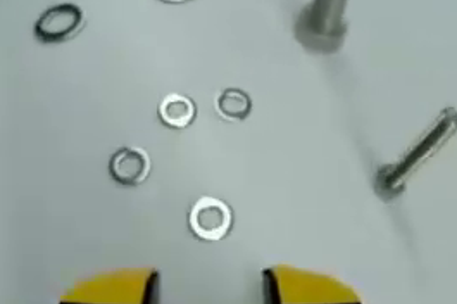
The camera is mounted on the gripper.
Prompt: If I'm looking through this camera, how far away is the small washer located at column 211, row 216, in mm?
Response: 154 millimeters.

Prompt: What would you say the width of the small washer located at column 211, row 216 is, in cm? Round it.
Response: 2 centimeters.

